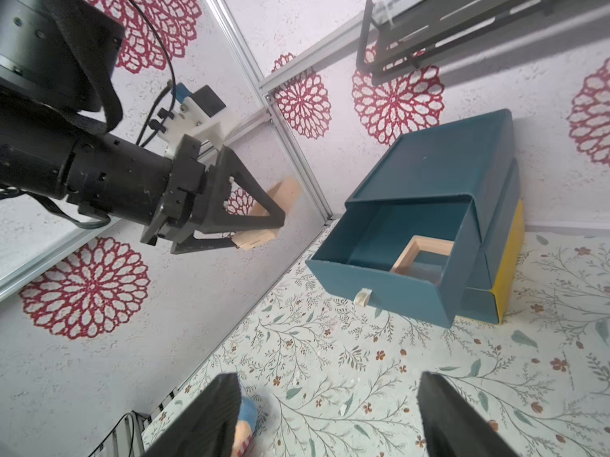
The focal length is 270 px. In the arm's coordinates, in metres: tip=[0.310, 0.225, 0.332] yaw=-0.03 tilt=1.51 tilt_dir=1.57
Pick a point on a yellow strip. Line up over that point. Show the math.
Yellow strip: at (504, 279)
Going straight down, the gripper lands: below the image
Error right in the image ~ 0.166 m
Error up in the image ~ 0.265 m
Image right, in the arm's axes = (cos(yaw), sin(yaw)) = (cos(-0.03), sin(-0.03)) = (1.000, -0.030)
Image up, in the arm's axes = (-sin(yaw), cos(yaw)) = (0.030, 1.000)
Move = error right * image right + error up * image up = 0.166 * (1.000, -0.030) + 0.265 * (0.030, 1.000) = (0.174, 0.260) m
Target = tip + move = (0.310, 0.225) + (0.174, 0.260) = (0.484, 0.485) m
Distance to move = sqrt(0.174**2 + 0.260**2) = 0.313 m
Already lined up (within 0.02 m)? 0.313 >= 0.02, so no
